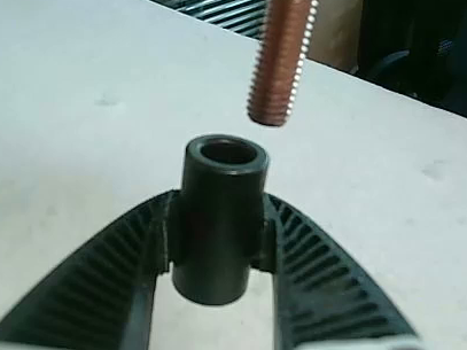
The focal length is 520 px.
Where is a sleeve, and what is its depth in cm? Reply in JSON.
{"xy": [223, 188], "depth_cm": 11.8}
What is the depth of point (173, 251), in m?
0.126
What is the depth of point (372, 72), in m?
0.773
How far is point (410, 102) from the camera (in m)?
0.465
